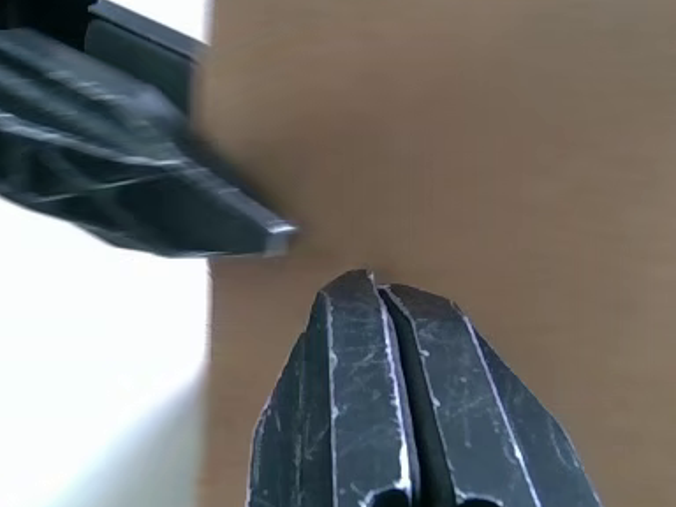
[request] Please tell me the depth of point <442, 102> as seen from the camera. Give it in metres.
[reply] About 0.092 m.
[request] How far into the scene is point <606, 30>, counting from the camera in metres?
[reply] About 0.086 m.
[request] Of the two, point <361, 398> and point <446, 57>, which one is farther back?
[reply] Point <446, 57>.
[request] how far away is point <335, 143> from the camera in this shot
Give it in metres.
[reply] About 0.097 m.
[request] Point <110, 76> closer than 0.067 m to the lens?
[reply] No.
